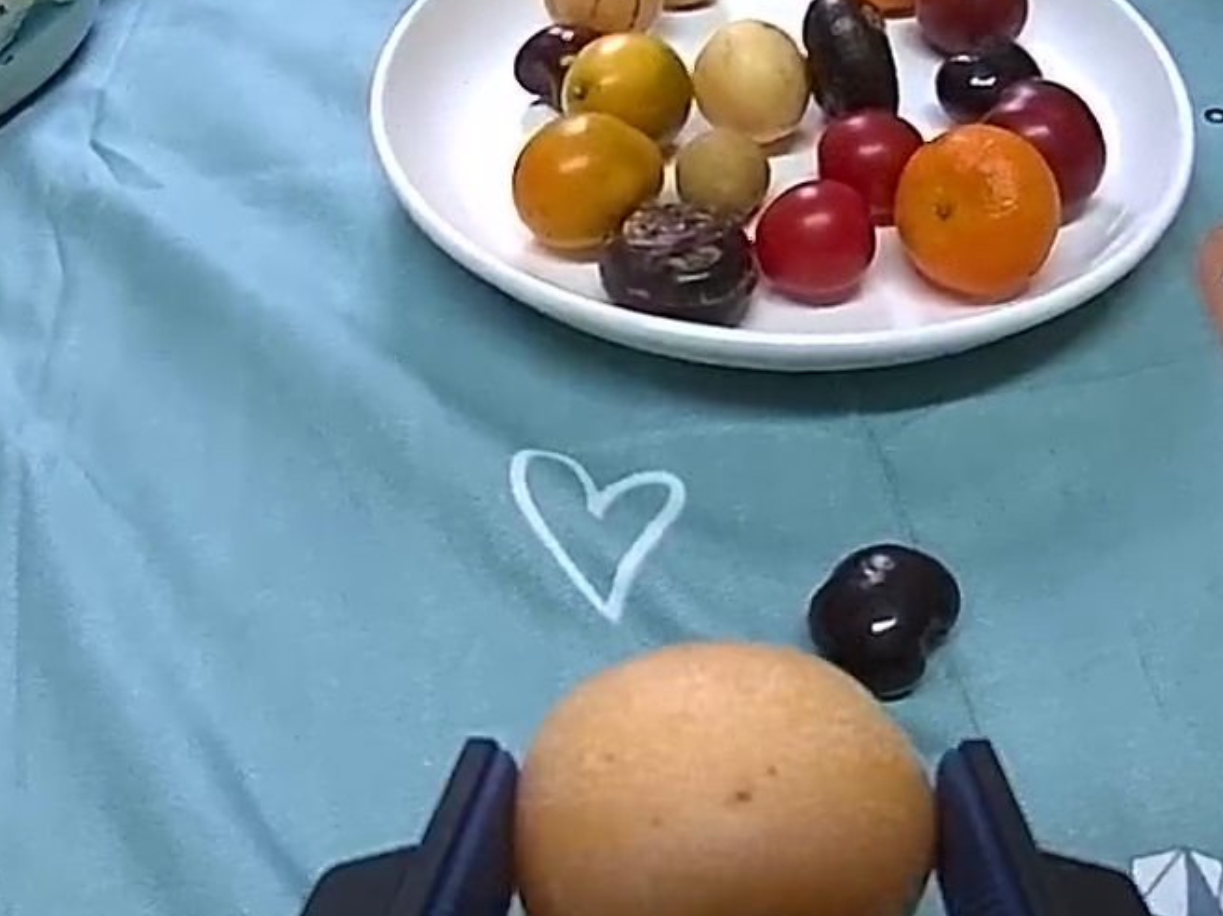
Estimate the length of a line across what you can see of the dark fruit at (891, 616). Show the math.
Actual span ≈ 2.8 cm
Edges: (831, 573), (935, 648)
Apparent span = √((935 - 831)² + (648 - 573)²) = 128 px
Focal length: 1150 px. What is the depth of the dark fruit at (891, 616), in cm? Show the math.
Distance from the camera = focal length × actual span / apparent span = 1150 × 2.8 / 128 = 25.2 cm
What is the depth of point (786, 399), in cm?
29.6
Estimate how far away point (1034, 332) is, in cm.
31.0
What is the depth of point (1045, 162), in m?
0.303
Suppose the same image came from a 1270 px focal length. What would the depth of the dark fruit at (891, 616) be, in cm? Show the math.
Distance from the camera = focal length × actual span / apparent span = 1270 × 2.8 / 128 = 27.8 cm
